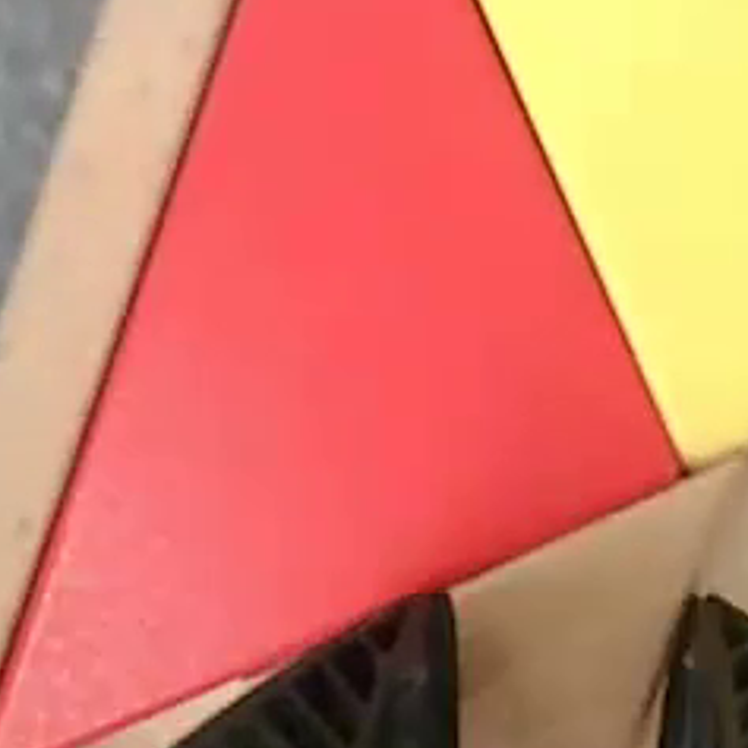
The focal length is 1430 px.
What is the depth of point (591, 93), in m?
0.12
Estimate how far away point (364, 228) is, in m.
0.12
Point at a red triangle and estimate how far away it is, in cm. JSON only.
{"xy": [374, 386], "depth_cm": 12.6}
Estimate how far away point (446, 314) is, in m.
0.12
